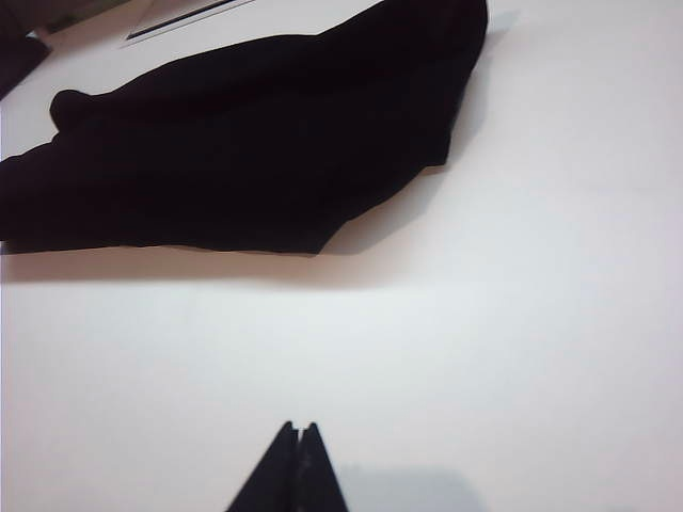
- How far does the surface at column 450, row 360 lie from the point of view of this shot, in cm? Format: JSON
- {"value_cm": 22.1}
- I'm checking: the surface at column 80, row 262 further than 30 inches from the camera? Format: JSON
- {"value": false}
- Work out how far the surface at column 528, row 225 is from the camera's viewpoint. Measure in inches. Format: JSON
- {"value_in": 9.6}
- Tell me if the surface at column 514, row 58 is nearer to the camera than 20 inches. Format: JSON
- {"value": true}
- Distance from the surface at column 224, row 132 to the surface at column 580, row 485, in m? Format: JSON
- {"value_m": 0.324}
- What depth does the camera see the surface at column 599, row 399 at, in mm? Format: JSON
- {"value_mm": 187}
